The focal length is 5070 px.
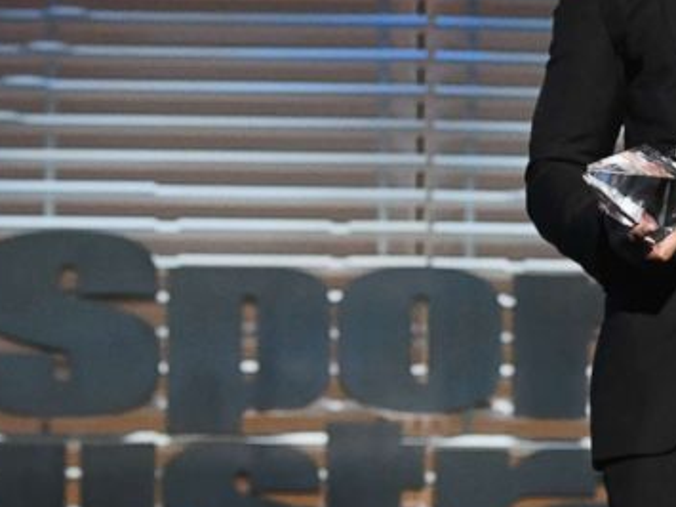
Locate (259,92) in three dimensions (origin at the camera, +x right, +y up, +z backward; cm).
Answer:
(-16, 33, -1050)

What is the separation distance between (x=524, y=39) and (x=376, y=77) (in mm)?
321

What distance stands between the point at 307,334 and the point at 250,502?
371mm

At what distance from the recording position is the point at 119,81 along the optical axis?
1048 cm

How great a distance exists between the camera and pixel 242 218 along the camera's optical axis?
10.4 m

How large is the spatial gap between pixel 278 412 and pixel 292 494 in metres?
0.17

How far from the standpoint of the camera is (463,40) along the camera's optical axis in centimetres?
1052

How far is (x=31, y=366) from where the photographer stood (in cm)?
1022

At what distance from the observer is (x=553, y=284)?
33.7 ft

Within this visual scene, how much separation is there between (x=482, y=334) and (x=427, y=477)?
312 mm

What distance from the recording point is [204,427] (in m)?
10.2

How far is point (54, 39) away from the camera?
10.5 meters

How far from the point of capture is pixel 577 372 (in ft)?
33.5

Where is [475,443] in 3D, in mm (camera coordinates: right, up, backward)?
(276, -382, -10238)

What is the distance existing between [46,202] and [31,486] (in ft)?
2.05

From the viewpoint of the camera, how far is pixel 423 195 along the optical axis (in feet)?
34.3

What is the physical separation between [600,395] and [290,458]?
454 centimetres

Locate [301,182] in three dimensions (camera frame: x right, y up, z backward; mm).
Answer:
(-75, 147, -10481)
